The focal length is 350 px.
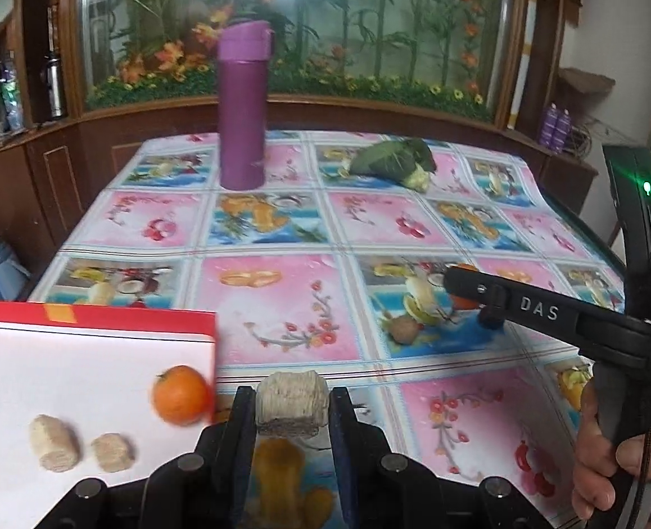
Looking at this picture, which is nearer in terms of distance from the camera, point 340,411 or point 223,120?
point 340,411

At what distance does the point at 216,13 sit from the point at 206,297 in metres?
1.237

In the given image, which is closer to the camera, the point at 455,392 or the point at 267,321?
the point at 455,392

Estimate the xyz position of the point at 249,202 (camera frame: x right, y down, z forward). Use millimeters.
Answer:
(-94, -79, 424)

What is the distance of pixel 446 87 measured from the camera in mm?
1317

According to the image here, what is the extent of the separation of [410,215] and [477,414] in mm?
285

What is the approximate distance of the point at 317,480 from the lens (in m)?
0.168

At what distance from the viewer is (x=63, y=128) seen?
1.014 m

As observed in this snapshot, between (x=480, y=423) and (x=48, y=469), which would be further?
(x=480, y=423)

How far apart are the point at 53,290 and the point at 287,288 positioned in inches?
8.74

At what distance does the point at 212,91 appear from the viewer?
3.833ft

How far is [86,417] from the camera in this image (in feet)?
0.531

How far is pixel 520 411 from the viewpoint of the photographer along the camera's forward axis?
21.7cm

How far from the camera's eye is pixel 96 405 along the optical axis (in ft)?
0.562

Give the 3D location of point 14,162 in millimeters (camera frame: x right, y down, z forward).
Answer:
(-1202, -462, 915)

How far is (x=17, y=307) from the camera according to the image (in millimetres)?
189

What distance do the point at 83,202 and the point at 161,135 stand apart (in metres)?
0.480

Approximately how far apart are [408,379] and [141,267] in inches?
10.18

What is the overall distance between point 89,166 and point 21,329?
131.8 centimetres

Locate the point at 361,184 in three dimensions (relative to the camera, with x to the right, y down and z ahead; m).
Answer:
(0.055, -0.119, 0.506)

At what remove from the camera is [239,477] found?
0.073 metres

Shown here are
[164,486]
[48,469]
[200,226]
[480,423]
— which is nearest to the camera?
[164,486]

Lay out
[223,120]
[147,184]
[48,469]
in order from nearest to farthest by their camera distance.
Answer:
[48,469] → [223,120] → [147,184]
